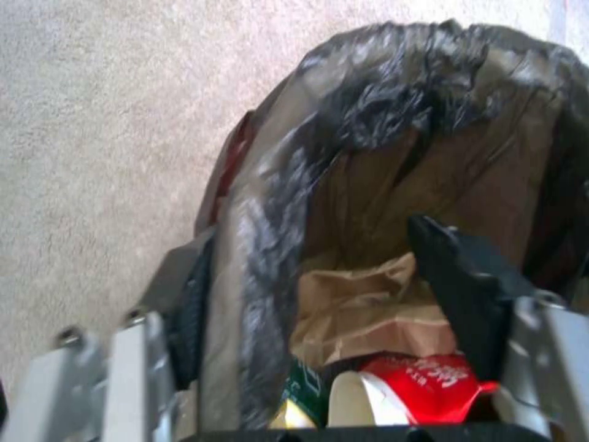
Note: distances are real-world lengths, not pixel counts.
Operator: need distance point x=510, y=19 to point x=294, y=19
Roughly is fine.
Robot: Roughly 544 mm.
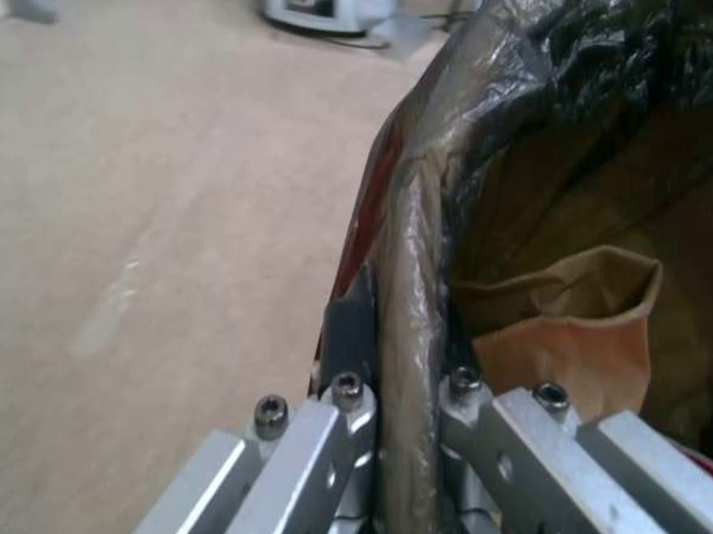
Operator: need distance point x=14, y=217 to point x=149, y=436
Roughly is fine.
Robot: Roughly 466 mm.
